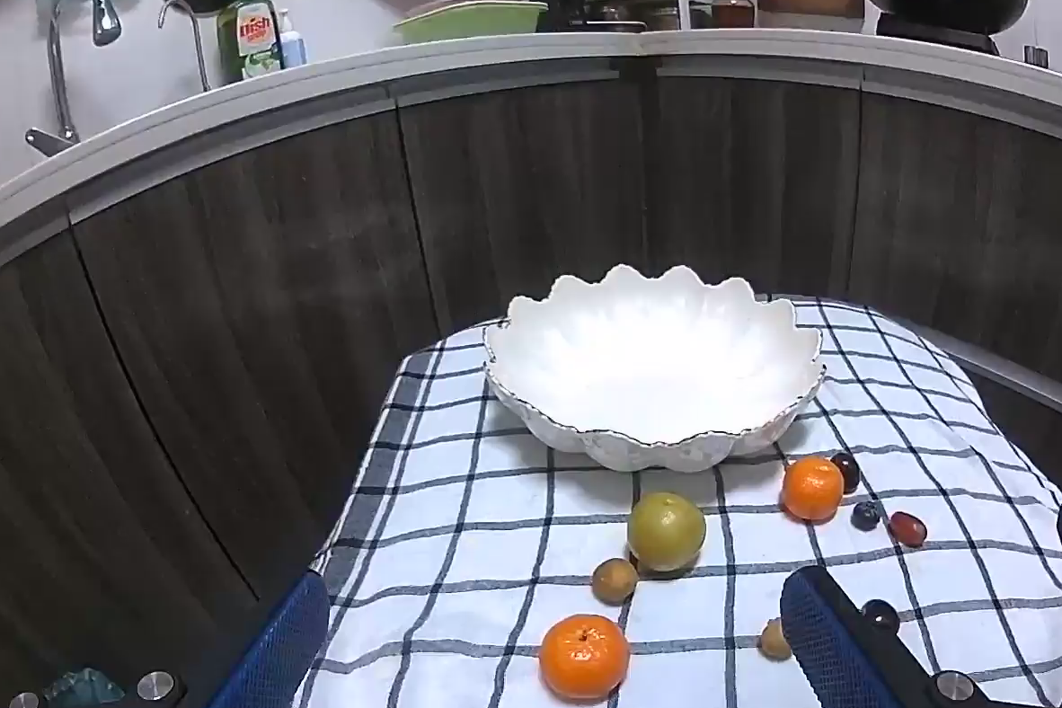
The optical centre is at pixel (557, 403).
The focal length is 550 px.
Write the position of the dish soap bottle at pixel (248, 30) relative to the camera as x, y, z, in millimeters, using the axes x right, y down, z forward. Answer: (-538, -678, 692)
